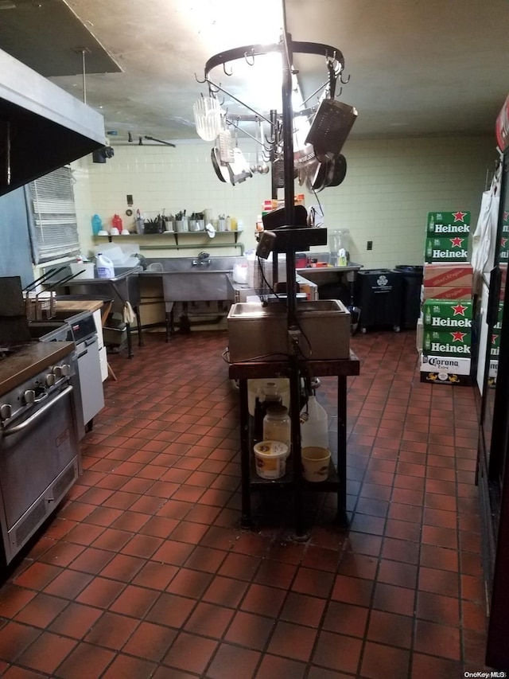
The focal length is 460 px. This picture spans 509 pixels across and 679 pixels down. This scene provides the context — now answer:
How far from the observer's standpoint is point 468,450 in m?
2.71

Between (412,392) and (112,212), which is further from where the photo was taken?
(112,212)

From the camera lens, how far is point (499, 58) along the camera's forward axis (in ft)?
9.93

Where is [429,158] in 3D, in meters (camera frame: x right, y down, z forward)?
(2.17, -2.25, 5.69)

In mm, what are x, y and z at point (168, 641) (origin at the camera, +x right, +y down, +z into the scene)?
(-287, 1004, 1523)

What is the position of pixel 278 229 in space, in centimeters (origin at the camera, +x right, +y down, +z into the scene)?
(9, -40, 169)

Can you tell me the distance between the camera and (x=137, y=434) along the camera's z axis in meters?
3.03

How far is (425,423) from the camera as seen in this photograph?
308 cm

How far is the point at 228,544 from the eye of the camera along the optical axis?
77.7 inches

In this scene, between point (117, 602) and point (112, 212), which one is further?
point (112, 212)

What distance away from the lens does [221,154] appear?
2592mm

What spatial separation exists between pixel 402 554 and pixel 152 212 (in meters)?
4.82

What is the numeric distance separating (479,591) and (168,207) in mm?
5029

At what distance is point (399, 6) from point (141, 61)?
159 centimetres

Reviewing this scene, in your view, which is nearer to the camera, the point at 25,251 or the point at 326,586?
the point at 326,586

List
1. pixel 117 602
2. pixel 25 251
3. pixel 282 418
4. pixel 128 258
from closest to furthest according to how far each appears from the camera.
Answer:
pixel 117 602 < pixel 282 418 < pixel 25 251 < pixel 128 258

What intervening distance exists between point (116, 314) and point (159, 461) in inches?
106

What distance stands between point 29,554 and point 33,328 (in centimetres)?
116

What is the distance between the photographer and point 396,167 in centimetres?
574

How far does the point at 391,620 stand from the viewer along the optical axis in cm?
158

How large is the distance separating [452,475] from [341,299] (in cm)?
331

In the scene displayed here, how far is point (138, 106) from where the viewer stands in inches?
158

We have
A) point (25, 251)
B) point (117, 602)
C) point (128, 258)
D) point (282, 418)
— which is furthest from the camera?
point (128, 258)
